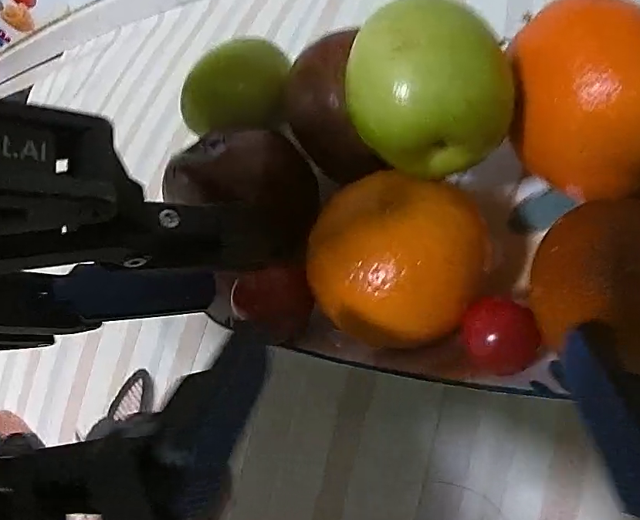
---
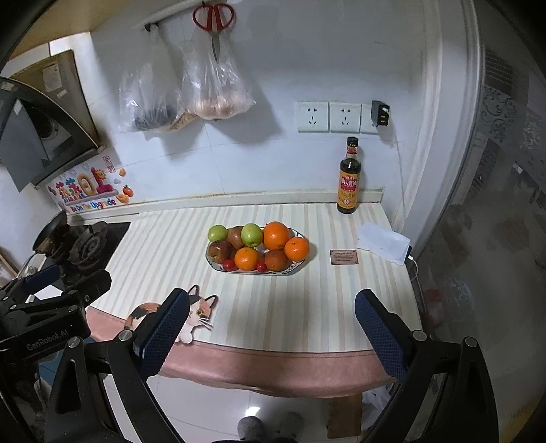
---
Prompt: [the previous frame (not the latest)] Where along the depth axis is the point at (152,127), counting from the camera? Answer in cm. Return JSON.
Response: {"value_cm": 34.3}

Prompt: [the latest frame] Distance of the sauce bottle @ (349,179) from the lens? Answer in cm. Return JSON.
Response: {"value_cm": 56.0}

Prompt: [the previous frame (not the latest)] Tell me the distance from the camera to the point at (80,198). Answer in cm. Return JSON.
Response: {"value_cm": 8.3}

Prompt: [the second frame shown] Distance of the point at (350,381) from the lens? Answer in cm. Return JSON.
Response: {"value_cm": 32.2}

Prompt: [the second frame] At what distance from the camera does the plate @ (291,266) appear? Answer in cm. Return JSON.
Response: {"value_cm": 52.4}

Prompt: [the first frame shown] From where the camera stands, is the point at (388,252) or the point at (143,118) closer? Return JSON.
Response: {"value": "point at (388,252)"}

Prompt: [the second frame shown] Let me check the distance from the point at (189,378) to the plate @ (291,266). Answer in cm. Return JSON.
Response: {"value_cm": 38.6}

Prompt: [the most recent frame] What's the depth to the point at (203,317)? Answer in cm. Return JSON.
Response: {"value_cm": 46.2}

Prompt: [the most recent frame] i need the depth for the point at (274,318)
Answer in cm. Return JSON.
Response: {"value_cm": 44.8}

